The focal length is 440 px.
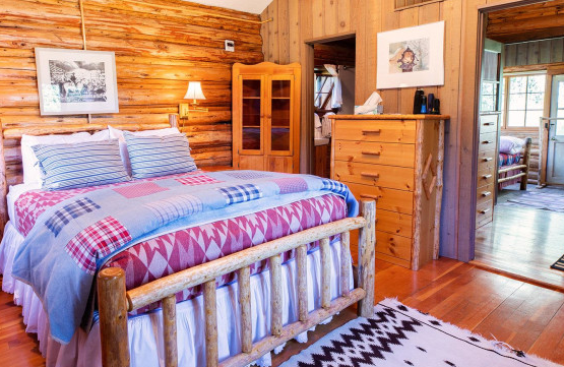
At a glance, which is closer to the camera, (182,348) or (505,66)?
(182,348)

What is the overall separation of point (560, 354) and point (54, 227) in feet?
8.34

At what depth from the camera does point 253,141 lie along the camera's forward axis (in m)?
5.10

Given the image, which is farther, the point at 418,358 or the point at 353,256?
the point at 353,256

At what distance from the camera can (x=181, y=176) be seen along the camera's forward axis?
294cm

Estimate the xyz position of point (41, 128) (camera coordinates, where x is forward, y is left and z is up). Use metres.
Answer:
(3.43, 1.97, 0.45)

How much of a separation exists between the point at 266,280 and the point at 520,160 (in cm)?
634

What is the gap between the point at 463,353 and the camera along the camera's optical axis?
2.31 m

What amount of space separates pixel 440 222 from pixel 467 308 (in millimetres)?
1156

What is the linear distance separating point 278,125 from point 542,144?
15.6 ft

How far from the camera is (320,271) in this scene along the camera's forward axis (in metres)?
2.41

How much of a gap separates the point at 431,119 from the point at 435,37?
0.74 m

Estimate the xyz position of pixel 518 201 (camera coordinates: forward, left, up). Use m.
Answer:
(6.21, -3.09, -0.26)

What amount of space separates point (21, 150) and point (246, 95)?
250 centimetres

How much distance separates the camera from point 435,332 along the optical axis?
8.24ft

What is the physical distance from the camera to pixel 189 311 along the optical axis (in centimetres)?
176

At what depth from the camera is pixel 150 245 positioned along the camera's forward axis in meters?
1.65

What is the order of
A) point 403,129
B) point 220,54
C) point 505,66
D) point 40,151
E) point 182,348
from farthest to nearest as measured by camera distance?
1. point 505,66
2. point 220,54
3. point 403,129
4. point 40,151
5. point 182,348

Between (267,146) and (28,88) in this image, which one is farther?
(267,146)

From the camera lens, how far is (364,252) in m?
2.56

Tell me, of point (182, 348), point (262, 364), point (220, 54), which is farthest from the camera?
point (220, 54)

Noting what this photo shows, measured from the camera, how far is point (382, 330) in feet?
8.24

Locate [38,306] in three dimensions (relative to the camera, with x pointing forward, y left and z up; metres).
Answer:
(2.19, 1.30, -0.66)
